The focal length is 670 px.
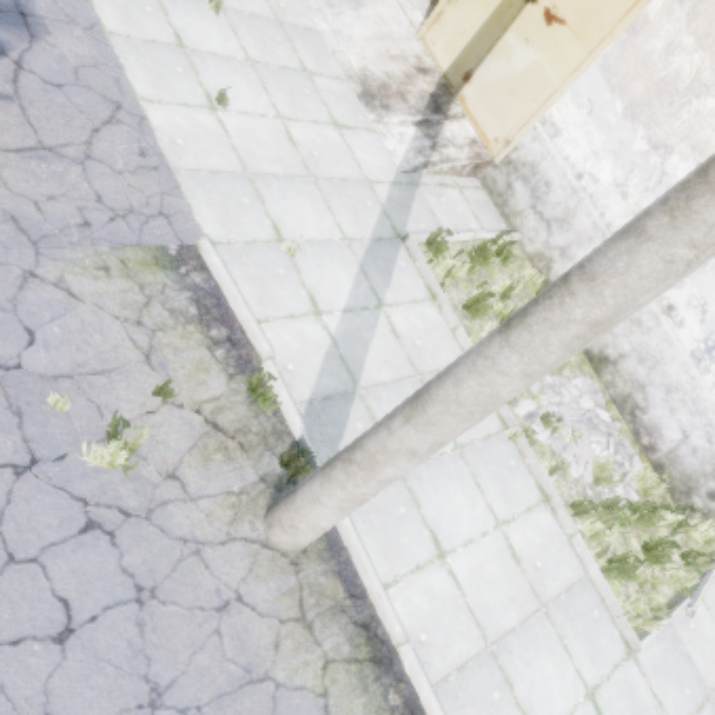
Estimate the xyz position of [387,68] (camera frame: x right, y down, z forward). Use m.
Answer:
(0.51, -4.63, 11.35)

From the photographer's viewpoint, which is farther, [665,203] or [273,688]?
[273,688]

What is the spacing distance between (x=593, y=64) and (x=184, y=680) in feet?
31.0

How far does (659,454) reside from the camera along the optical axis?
9788 millimetres

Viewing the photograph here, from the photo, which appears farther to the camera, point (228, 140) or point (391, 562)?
point (228, 140)

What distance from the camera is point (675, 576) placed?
8.61 metres

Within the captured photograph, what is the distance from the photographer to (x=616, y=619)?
301 inches

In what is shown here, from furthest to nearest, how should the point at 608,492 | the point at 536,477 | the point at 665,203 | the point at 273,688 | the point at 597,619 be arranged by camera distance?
the point at 608,492 > the point at 536,477 > the point at 597,619 > the point at 273,688 > the point at 665,203

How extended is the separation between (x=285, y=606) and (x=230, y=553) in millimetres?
649

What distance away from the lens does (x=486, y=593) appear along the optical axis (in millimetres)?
6862

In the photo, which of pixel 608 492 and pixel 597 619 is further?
pixel 608 492

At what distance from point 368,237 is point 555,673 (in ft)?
18.7

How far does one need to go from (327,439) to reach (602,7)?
24.2 feet

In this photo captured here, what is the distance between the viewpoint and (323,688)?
213 inches

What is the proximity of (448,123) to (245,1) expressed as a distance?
3.52 meters

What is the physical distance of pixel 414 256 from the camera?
30.4 ft

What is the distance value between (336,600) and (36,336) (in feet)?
11.1

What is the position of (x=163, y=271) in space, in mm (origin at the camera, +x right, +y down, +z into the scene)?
(-1899, -824, 6862)

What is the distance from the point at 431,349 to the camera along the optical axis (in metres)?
8.50

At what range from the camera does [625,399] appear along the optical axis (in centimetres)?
1008

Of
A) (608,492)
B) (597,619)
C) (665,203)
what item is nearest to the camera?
(665,203)

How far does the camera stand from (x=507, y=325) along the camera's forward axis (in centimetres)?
385

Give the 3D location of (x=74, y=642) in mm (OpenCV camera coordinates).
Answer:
(-1963, 2003, 4664)
